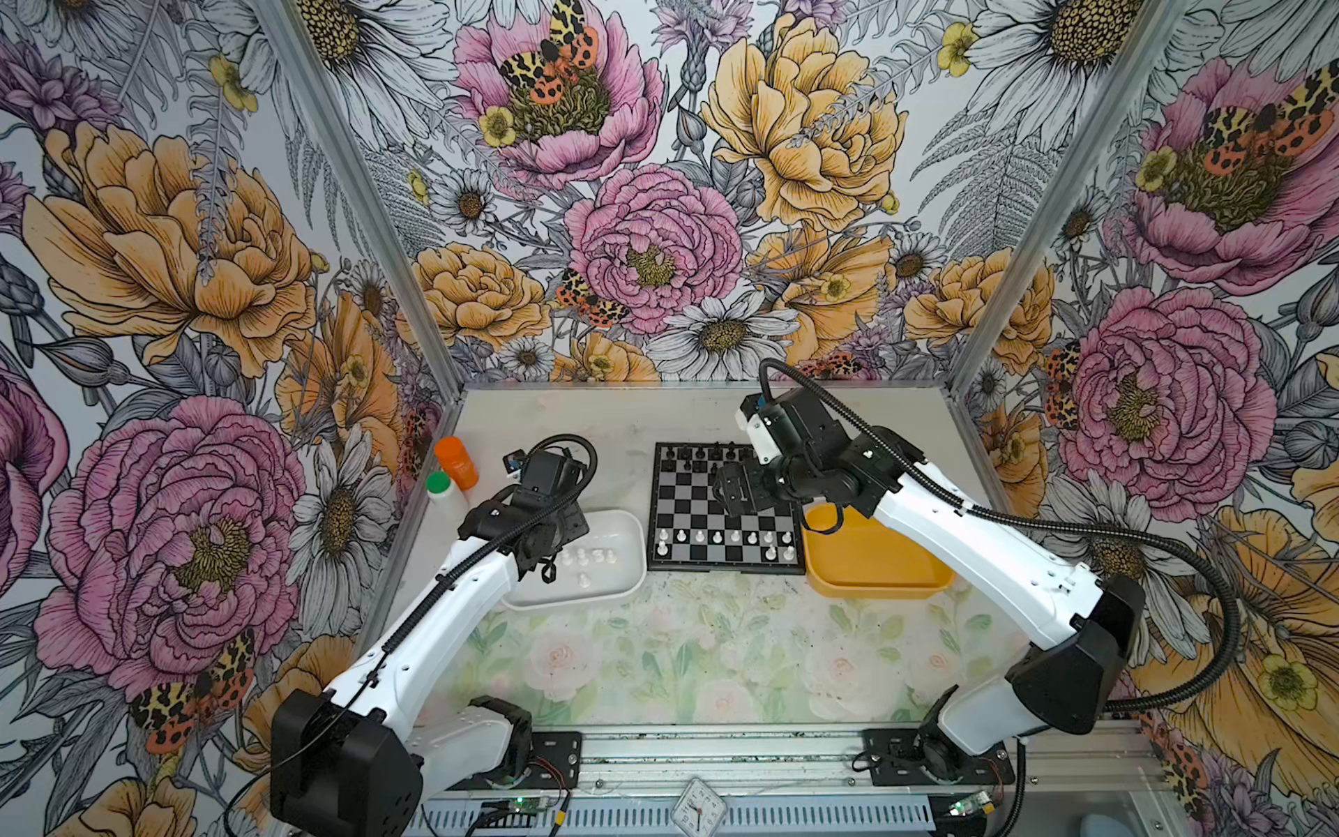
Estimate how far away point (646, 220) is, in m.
0.984
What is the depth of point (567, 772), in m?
0.735
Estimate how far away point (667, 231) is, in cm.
100.1
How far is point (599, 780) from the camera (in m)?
0.734
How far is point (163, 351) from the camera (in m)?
0.579
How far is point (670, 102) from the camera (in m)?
0.842
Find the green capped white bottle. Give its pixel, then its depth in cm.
(443, 500), 95.2 cm
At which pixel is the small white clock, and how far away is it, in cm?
(698, 811), 69.5 cm
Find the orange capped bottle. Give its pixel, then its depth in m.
(452, 452), 0.987 m
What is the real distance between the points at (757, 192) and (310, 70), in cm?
70.4
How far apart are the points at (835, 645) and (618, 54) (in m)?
0.977
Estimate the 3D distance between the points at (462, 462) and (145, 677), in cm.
51.7
